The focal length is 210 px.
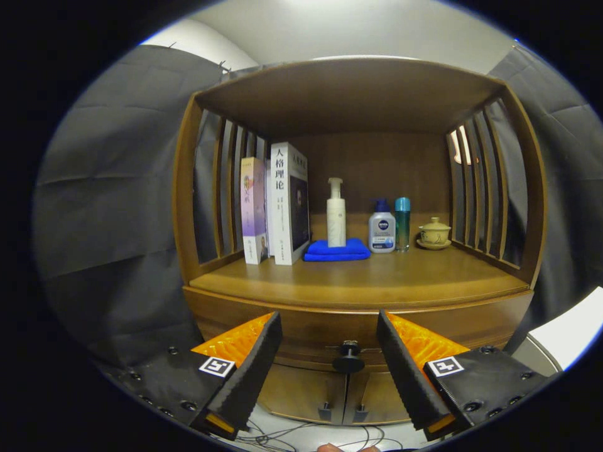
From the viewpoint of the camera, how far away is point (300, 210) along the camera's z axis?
1.494ft

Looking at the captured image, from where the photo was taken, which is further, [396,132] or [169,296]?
[169,296]

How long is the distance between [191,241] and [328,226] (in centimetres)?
28.4

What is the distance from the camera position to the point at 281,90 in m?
0.298

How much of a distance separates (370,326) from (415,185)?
0.449 meters

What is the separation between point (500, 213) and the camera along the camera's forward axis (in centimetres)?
23.3

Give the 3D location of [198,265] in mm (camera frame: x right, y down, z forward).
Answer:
(-184, 76, 324)

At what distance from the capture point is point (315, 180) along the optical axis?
0.565 metres

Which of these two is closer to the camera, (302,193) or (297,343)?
(297,343)

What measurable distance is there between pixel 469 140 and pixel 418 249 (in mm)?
328

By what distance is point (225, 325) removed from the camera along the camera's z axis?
0.260m

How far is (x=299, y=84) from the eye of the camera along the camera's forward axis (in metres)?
0.276

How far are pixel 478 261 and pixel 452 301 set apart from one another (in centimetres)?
19.4

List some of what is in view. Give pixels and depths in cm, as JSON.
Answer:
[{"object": "white pump bottle", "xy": [336, 213], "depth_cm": 44.3}, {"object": "folded blue cloth", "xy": [338, 250], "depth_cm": 39.5}, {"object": "small round dark drawer knob", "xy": [348, 359], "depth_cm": 17.5}, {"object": "little lidded ceramic cup", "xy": [434, 233], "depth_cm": 39.0}]

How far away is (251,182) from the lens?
38.2 cm

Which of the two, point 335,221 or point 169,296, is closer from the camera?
point 335,221

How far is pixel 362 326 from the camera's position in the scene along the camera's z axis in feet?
0.654

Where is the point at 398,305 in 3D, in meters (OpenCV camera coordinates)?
(0.106, 0.103, 0.196)
